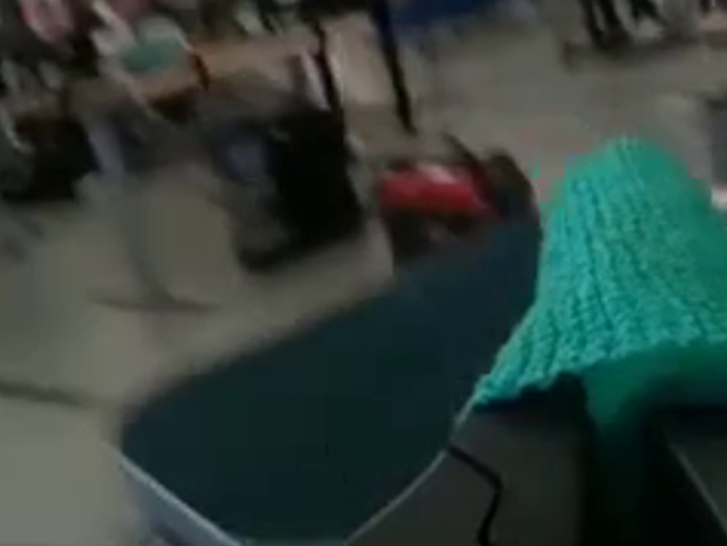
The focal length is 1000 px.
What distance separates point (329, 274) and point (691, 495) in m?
3.427

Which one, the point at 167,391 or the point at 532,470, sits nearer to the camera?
the point at 532,470

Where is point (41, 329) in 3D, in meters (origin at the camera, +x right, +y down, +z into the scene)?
(-1.114, 0.190, 3.692)

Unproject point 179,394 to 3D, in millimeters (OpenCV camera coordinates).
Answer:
(-72, 48, 415)

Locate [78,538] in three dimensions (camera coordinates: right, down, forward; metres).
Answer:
(-0.594, 0.558, 2.250)

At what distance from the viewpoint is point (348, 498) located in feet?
1.508

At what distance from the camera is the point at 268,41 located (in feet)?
12.159

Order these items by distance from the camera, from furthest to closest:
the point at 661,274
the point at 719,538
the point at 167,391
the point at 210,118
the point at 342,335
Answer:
the point at 210,118, the point at 342,335, the point at 167,391, the point at 661,274, the point at 719,538

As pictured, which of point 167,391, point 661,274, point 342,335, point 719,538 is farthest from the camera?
point 342,335

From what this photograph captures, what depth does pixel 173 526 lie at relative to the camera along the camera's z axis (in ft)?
1.086

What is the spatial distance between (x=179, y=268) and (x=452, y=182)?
1.556 meters

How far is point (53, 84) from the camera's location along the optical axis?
356.1cm

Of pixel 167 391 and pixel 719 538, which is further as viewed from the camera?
pixel 167 391

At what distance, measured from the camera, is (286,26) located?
3.935m

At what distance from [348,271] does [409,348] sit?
9.868ft

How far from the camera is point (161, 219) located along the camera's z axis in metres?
3.968

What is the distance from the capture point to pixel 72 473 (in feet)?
8.356

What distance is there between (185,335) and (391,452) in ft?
9.377

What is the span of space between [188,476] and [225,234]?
3.608m

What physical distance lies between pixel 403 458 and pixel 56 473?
2.263 m

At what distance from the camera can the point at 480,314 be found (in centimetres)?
49.5

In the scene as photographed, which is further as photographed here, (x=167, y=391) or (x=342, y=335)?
(x=342, y=335)

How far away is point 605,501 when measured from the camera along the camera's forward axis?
0.085m
